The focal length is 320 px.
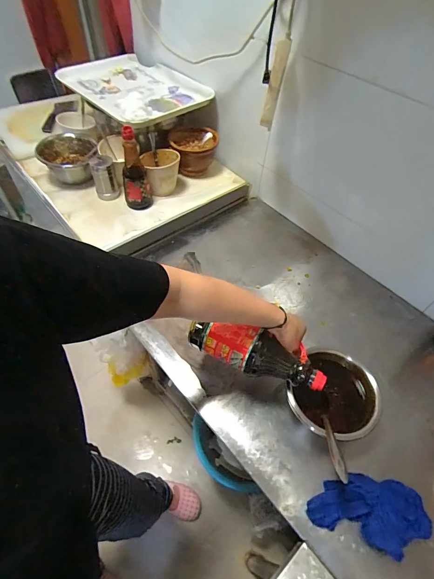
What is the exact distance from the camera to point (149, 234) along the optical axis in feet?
2.790

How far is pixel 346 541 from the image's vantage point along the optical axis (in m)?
0.527

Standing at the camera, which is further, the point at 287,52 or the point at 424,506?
the point at 287,52

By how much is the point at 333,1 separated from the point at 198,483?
1.490 m

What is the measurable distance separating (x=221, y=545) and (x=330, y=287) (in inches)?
37.72

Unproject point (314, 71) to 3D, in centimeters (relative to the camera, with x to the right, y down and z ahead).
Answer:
(22.2, -49.6, 72.9)

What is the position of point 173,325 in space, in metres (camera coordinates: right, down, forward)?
(-0.100, 0.082, 0.734)

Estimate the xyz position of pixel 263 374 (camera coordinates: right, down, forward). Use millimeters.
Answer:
(83, 151, 571)

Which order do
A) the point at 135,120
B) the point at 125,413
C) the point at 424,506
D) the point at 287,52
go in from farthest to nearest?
1. the point at 125,413
2. the point at 135,120
3. the point at 287,52
4. the point at 424,506

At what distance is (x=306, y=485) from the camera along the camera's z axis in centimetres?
57.4

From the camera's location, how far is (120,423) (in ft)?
4.300

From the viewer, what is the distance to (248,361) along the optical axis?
56.7 centimetres

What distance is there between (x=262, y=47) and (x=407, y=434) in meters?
0.927

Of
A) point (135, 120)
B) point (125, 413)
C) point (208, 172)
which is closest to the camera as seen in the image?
point (135, 120)

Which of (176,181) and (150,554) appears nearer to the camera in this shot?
(176,181)

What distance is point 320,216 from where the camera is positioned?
931 mm

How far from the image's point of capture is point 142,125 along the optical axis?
82.6cm

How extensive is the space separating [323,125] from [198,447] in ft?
3.517

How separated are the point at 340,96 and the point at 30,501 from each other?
104.1 cm

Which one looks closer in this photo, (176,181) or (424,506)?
(424,506)

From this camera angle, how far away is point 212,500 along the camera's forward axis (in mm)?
1190

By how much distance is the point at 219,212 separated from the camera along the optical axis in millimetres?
980

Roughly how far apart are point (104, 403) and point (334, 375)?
1.003m
